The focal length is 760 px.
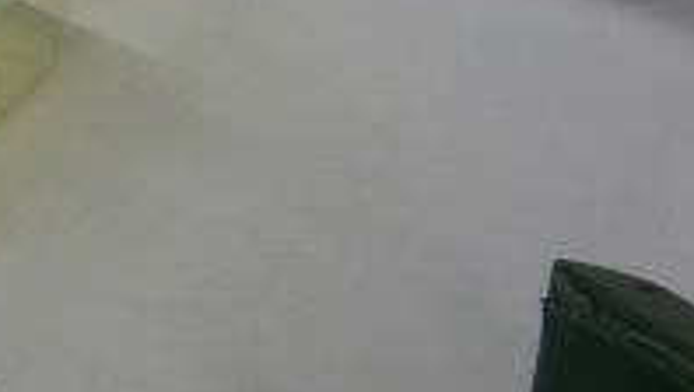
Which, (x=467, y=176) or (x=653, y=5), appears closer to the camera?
(x=467, y=176)

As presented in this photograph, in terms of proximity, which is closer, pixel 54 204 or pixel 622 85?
pixel 54 204

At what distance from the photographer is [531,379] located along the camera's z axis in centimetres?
15.2

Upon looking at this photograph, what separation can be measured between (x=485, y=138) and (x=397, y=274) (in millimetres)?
45

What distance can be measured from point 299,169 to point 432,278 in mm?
39

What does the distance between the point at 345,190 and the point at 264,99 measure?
0.108ft

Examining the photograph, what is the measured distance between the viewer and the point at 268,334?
0.150 metres

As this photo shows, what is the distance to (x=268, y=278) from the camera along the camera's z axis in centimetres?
15.8

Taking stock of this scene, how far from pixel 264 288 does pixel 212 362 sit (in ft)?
0.065

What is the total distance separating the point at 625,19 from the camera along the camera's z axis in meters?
0.222

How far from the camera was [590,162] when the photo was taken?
18.9 cm

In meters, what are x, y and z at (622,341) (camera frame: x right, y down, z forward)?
(0.028, 0.015, 0.086)

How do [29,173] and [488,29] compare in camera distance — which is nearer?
[29,173]

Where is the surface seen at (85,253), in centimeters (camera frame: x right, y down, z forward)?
(-5.5, 1.2, 15.5)

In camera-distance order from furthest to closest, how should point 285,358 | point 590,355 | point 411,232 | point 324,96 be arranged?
1. point 324,96
2. point 411,232
3. point 285,358
4. point 590,355

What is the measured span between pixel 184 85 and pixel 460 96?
6.8 centimetres

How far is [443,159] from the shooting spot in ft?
0.604

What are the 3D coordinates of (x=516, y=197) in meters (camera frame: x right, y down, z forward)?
(0.036, 0.001, 0.180)

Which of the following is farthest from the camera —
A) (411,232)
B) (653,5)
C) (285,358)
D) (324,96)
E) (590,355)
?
(653,5)

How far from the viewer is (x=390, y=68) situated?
0.201 m

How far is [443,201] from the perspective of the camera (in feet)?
0.579

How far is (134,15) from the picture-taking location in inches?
7.98
